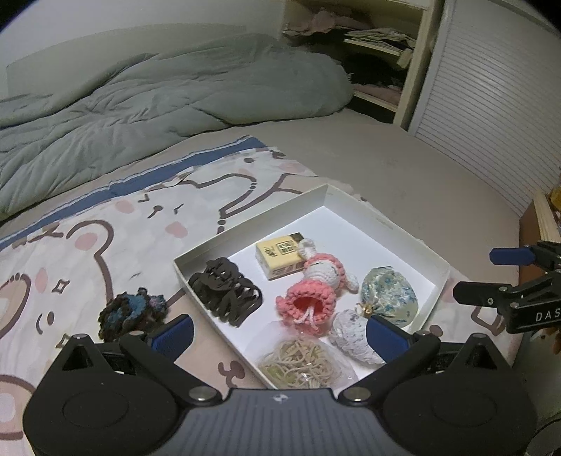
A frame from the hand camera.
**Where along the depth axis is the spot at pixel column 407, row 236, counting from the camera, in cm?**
I'd say 40.0cm.

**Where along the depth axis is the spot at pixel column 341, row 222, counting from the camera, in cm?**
I'd say 47.7cm.

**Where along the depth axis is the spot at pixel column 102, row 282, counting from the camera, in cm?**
I'd say 32.1cm.

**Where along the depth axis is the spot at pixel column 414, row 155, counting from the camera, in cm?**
I'd say 81.5cm.

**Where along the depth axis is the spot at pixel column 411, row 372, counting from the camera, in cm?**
I'd say 7.0cm.

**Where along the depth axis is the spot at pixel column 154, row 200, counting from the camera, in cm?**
I'd say 45.8cm.

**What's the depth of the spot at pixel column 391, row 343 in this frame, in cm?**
About 10.8cm from the camera.

